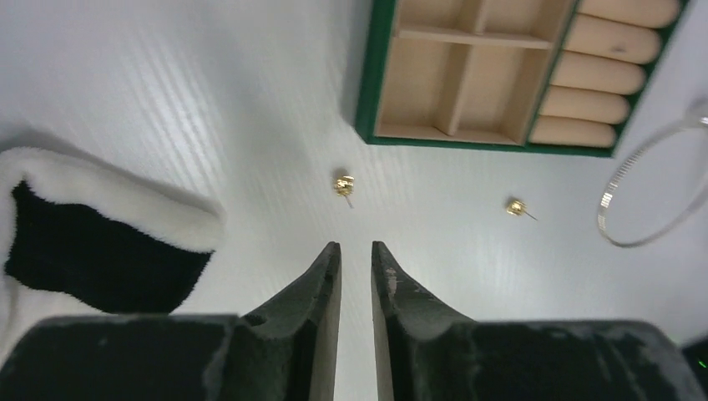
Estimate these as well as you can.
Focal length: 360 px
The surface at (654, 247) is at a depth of 12.4 inches.
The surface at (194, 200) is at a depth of 7.0 inches.
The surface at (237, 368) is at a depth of 1.5 inches.
